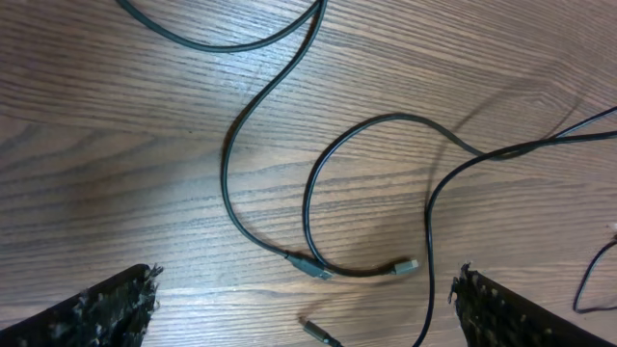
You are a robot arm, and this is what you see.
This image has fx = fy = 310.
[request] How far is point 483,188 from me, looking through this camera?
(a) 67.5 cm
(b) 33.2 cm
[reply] (b) 33.2 cm
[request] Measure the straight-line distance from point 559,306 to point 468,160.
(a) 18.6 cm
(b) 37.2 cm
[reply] (b) 37.2 cm
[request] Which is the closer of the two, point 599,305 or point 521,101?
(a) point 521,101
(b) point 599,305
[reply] (a) point 521,101
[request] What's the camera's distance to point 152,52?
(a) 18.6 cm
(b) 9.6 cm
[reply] (a) 18.6 cm
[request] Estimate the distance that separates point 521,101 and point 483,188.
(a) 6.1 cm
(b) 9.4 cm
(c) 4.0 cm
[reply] (b) 9.4 cm
